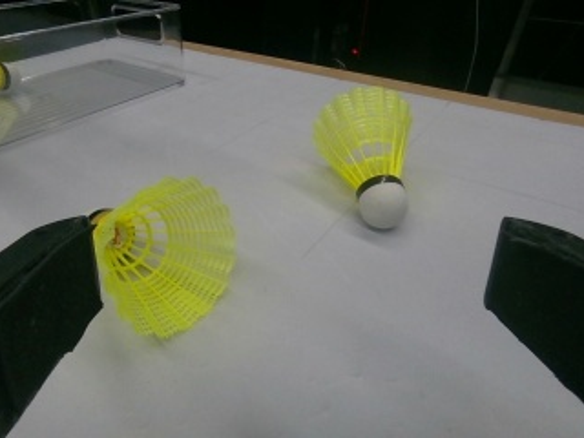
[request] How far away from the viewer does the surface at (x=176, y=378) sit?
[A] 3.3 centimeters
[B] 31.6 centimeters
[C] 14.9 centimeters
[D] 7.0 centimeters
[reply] C
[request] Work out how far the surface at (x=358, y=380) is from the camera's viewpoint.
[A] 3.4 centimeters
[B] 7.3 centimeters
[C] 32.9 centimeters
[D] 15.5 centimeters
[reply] D
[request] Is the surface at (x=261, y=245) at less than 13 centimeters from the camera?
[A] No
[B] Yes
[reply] A
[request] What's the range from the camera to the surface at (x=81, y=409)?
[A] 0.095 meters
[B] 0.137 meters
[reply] B
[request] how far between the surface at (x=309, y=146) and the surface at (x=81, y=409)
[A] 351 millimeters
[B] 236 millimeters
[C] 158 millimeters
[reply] B
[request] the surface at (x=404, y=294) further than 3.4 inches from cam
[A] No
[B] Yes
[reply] B
